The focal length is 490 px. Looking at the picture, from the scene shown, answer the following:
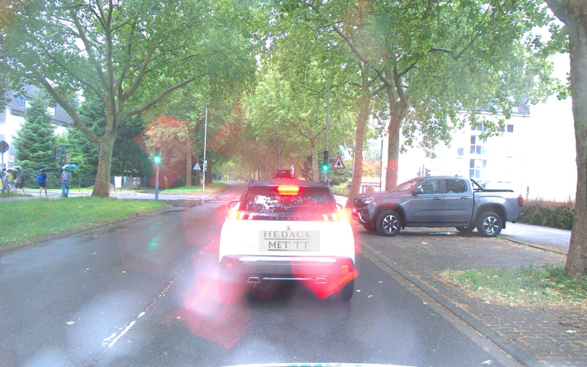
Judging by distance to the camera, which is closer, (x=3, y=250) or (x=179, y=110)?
(x=3, y=250)

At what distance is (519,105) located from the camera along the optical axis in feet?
67.3

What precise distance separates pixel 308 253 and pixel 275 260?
1.33 feet

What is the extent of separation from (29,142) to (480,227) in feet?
148

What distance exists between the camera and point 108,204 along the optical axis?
2312 cm

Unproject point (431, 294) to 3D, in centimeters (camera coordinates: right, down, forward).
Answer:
(189, 154, 700)

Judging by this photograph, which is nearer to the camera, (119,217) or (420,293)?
(420,293)

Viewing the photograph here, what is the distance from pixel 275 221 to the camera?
595 centimetres

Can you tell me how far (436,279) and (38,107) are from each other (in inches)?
1951

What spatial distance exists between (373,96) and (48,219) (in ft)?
64.5

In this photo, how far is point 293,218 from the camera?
5941 millimetres

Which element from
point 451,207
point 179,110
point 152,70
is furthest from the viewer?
point 179,110

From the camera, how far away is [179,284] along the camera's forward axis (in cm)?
723

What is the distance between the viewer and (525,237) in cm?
1468

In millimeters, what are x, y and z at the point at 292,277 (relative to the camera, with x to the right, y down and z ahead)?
(-67, 1102, 5877)

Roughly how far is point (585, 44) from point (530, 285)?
350 cm

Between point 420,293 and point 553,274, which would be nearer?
point 420,293

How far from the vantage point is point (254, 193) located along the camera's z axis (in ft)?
20.0

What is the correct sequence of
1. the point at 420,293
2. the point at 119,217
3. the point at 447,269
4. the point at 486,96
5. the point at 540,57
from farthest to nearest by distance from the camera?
the point at 486,96 → the point at 119,217 → the point at 540,57 → the point at 447,269 → the point at 420,293

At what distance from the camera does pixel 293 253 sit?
5.93 metres

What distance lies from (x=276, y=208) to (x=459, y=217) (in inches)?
422

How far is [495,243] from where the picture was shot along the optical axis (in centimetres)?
1368

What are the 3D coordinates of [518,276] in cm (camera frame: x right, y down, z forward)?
(346, 143, 777)
